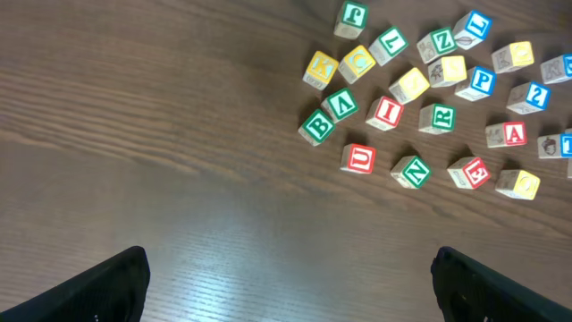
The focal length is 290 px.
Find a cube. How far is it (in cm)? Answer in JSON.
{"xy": [471, 29], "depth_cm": 36.3}
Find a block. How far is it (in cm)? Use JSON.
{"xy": [513, 57], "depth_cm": 36.8}
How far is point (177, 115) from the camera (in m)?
0.350
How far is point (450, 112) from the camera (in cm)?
35.5
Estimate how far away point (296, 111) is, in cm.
36.5
